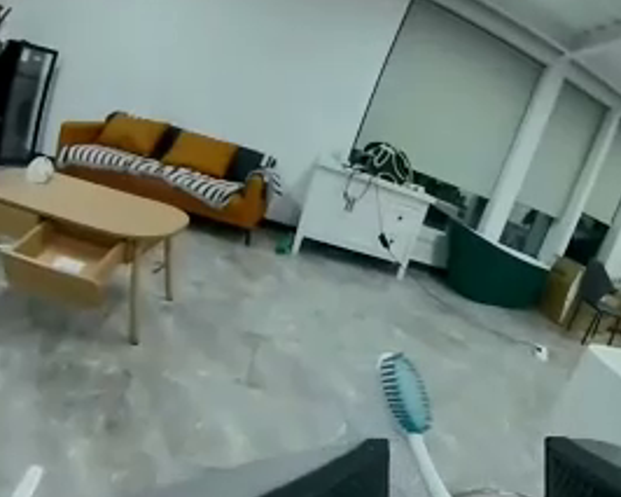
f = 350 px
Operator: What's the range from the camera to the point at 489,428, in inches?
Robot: 52.1 inches.
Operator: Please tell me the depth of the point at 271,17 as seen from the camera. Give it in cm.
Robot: 305.4 centimeters.
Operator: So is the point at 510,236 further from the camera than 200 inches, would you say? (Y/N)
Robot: N.
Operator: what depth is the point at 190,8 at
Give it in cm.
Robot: 305.3 centimeters.
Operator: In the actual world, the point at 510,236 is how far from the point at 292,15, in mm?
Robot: 3163 millimeters.
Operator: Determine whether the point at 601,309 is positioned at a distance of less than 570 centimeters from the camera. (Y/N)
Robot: Y.
